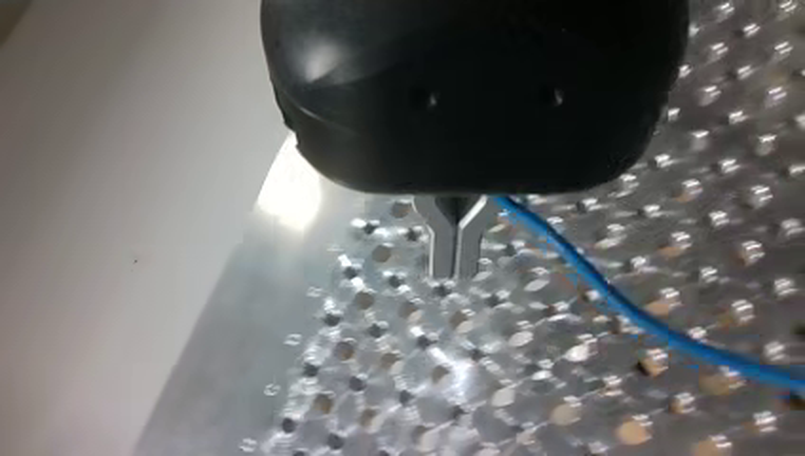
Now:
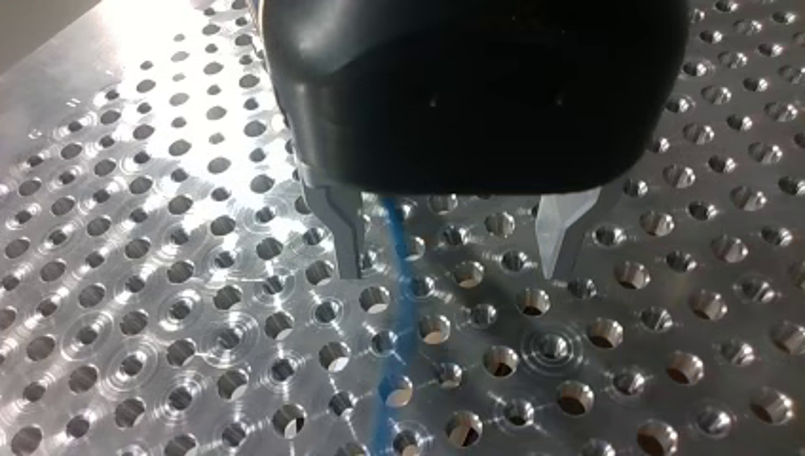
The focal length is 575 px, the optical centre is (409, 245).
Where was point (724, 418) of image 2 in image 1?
out of view
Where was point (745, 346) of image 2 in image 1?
out of view
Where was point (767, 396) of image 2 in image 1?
out of view
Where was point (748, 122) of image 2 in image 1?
out of view
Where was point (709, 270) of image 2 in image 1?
out of view
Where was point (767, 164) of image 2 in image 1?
out of view
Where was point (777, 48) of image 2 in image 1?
out of view
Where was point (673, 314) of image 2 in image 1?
out of view
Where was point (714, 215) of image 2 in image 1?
out of view
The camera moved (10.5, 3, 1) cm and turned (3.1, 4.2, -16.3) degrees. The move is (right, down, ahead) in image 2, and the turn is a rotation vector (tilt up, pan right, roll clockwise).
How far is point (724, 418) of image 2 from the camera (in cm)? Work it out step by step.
Match in image 1: out of view, so can't triangulate
Estimated depth: about 13.1 cm
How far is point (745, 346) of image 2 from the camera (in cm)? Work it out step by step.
Match in image 1: out of view, so can't triangulate
Estimated depth: about 14.0 cm
